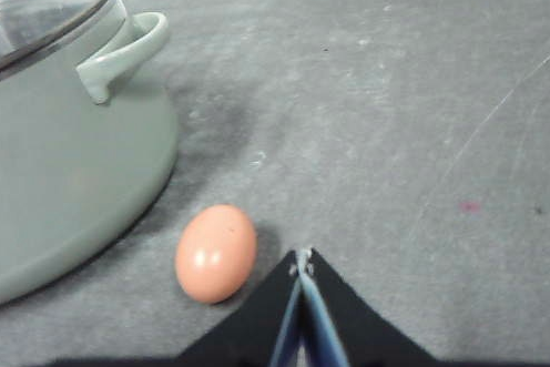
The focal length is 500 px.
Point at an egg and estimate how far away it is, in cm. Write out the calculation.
Location: (216, 251)
Endpoints: (198, 299), (235, 207)
Size in the image = sqrt((235 - 198)^2 + (299 - 207)^2) = 99 px
Physical size: about 5.5 cm
Depth = focal length * physical size / size in the image = 500 * 5.5 / 99 = 27.8 cm
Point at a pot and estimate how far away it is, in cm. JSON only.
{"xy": [61, 134], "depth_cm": 27.1}
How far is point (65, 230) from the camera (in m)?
0.285
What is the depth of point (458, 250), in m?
0.271
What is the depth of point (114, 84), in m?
0.292
